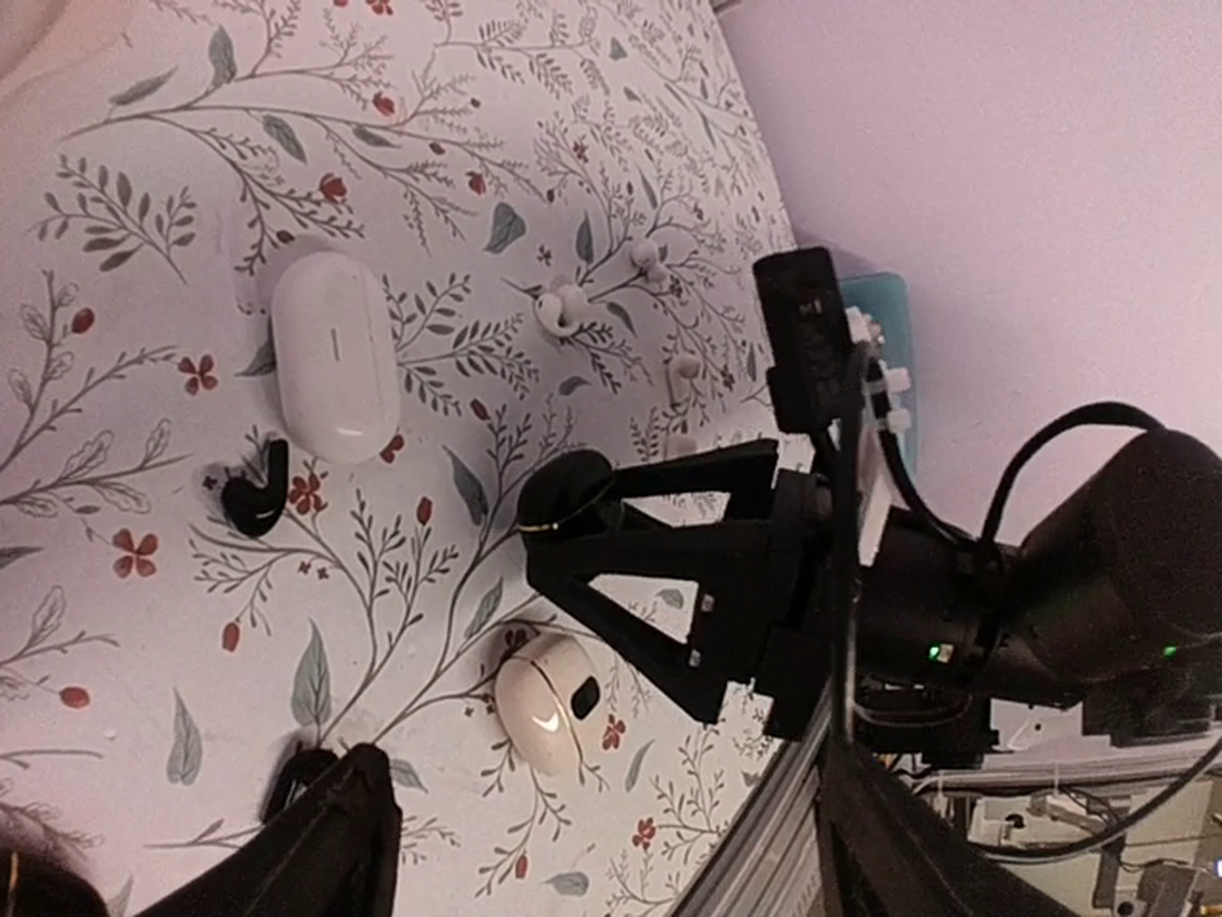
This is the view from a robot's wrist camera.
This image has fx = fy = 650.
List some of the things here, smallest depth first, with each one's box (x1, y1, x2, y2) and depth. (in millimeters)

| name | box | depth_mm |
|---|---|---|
| black wireless earbud | [221, 439, 288, 539] | 160 |
| black plastic object | [754, 248, 852, 436] | 175 |
| white computer mouse | [271, 250, 399, 464] | 177 |
| white computer mouse | [495, 636, 603, 776] | 223 |
| white wireless earbud | [535, 285, 588, 338] | 289 |
| white wireless earbud | [628, 239, 661, 271] | 368 |
| white wireless earbud | [666, 353, 701, 405] | 389 |

